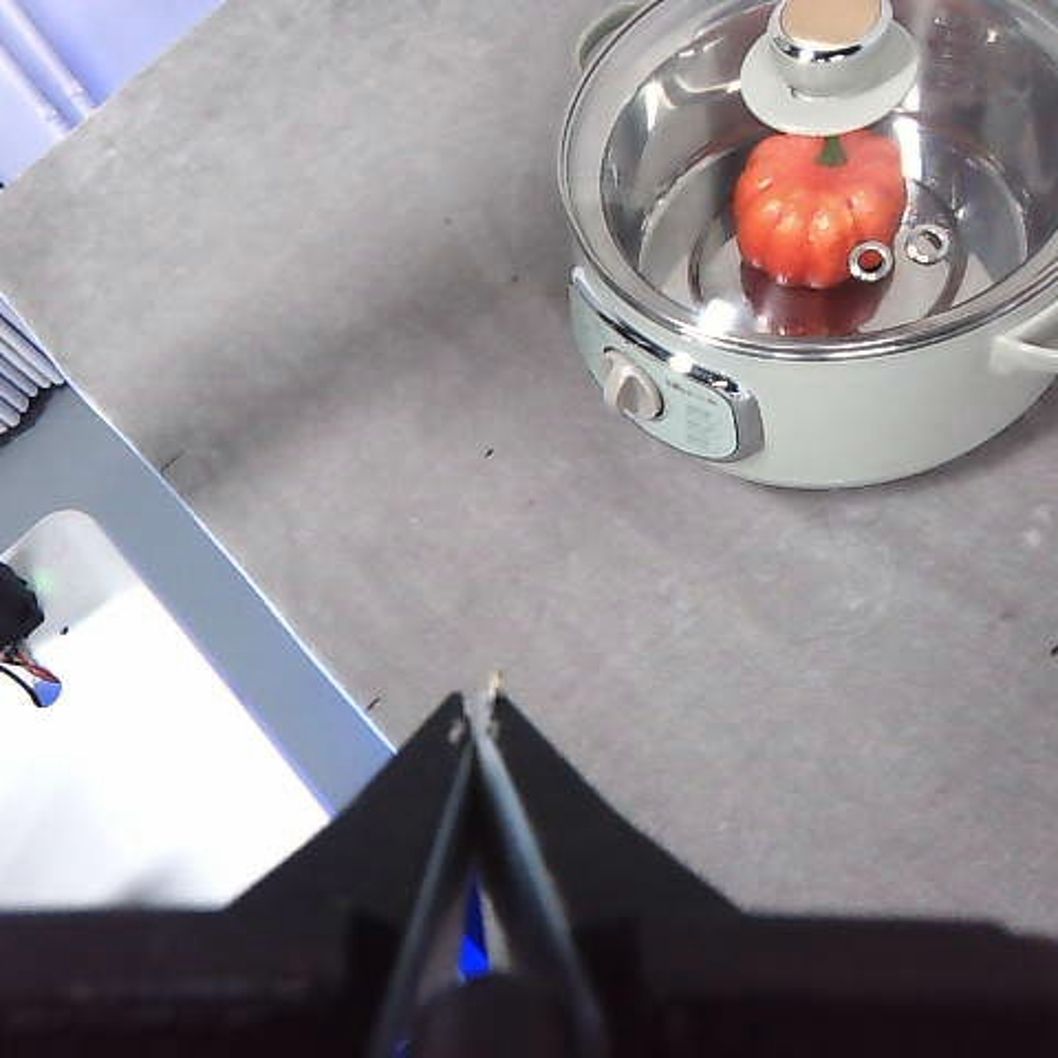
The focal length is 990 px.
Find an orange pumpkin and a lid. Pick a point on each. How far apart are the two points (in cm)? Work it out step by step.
Orange pumpkin: at (814, 197), depth ≈ 45.9 cm
Lid: at (1003, 115), depth ≈ 47.6 cm
Difference across the image ≈ 10.6 cm
Depth difference = 47.6 − 45.9 = 1.7 cm
Distance = √(difference across the image² + depth difference²) = √(10.6² + 1.7²) = 10.7 cm
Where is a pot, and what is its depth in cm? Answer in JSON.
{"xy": [847, 384], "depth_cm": 41.1}
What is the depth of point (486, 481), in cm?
56.7
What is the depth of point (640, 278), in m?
0.444
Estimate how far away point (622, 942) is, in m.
0.063
